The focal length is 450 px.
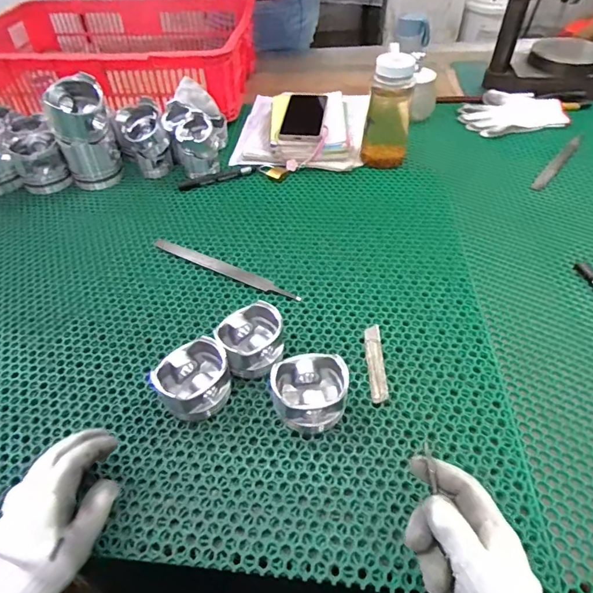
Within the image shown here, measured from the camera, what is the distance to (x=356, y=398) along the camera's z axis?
1.583ft

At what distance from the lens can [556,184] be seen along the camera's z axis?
0.758 m

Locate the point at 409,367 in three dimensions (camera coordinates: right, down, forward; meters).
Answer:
(0.126, 0.079, 0.507)

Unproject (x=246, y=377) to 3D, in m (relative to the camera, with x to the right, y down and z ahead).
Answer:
(-0.057, 0.092, 0.505)

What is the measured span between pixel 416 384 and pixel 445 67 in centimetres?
92.0

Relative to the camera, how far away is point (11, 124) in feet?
2.566

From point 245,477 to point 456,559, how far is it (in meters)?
0.195

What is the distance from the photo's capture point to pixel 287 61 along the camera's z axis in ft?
3.917

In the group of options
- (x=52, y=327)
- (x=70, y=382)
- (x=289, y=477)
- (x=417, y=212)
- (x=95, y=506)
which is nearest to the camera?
(x=95, y=506)

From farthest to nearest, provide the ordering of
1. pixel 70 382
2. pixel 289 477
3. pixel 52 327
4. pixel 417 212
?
1. pixel 417 212
2. pixel 52 327
3. pixel 70 382
4. pixel 289 477

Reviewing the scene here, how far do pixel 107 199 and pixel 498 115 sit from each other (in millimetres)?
764

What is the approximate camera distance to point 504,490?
0.418 metres

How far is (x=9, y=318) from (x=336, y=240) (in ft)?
1.516

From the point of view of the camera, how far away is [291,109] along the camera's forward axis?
83.3 centimetres

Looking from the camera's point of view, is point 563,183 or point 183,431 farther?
point 563,183

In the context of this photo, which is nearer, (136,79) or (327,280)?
(327,280)

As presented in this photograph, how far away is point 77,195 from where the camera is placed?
2.525ft

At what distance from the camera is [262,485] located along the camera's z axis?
0.424 metres

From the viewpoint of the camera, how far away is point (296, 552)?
38.6 centimetres

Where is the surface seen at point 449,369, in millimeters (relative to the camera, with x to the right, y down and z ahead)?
(169, 81, 505)

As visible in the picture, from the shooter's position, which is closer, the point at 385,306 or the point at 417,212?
the point at 385,306

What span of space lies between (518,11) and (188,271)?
2.783 feet

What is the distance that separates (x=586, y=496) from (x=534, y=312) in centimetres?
22.6
